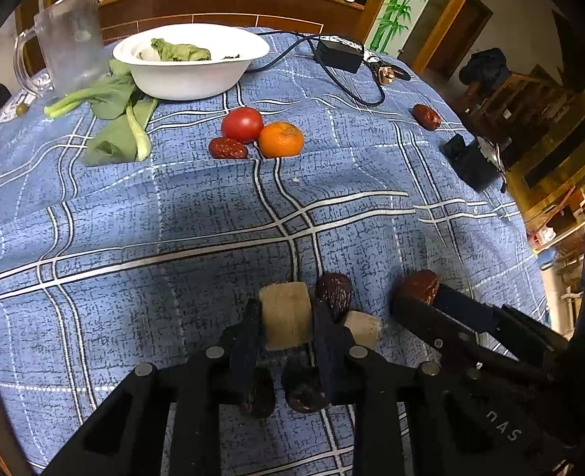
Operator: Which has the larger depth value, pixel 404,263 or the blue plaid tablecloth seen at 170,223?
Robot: pixel 404,263
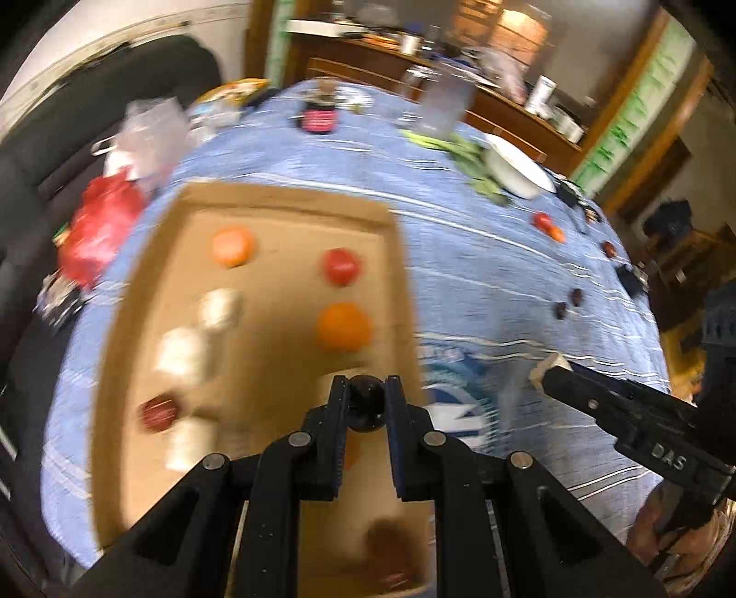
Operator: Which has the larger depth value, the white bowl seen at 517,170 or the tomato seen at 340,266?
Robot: the white bowl
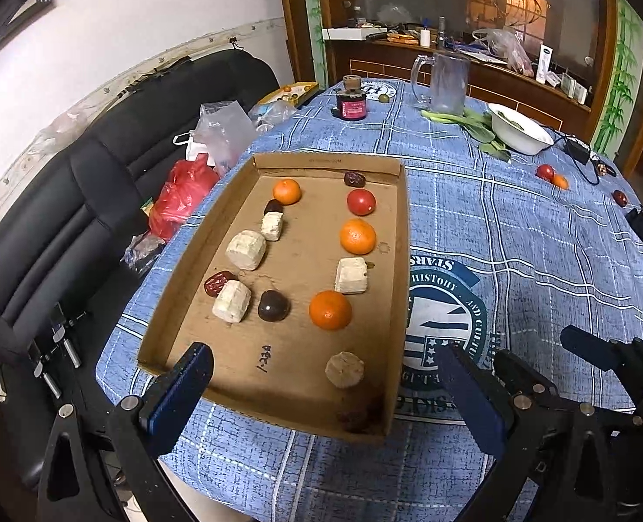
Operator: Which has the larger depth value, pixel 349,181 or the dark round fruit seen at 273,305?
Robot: pixel 349,181
